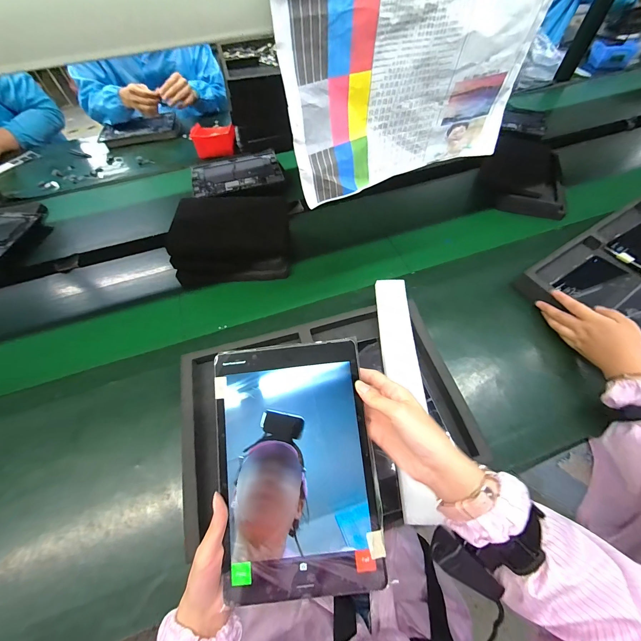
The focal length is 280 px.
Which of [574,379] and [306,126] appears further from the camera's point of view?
[574,379]

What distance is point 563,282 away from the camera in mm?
589

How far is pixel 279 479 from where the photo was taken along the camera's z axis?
30.1cm

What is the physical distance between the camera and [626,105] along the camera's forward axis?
1.167m

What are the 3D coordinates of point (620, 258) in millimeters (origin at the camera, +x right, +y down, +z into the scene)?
(658, -137, 619)

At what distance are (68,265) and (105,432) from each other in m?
0.452

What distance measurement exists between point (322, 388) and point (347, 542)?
0.505ft

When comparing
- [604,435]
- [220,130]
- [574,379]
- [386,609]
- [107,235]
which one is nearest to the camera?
[386,609]

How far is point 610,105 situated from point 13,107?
225.5 cm

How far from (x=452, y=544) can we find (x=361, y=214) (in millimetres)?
797

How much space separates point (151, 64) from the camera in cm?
100.3

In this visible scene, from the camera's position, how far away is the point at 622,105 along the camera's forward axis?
3.822 ft

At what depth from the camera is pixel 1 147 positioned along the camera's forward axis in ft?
3.051

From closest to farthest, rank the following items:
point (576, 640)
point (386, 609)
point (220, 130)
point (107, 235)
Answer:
point (576, 640) < point (386, 609) < point (107, 235) < point (220, 130)

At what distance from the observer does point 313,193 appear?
350 mm

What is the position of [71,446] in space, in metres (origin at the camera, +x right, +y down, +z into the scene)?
(-0.405, 0.205, 0.458)

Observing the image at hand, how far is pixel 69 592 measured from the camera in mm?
346

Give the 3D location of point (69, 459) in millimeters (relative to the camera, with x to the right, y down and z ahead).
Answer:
(-399, 221, 449)

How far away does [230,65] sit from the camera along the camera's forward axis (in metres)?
0.848

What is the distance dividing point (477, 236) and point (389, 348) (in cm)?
44.6

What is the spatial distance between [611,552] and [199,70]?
5.254ft

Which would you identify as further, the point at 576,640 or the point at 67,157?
the point at 67,157

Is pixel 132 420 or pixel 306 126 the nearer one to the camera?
pixel 306 126
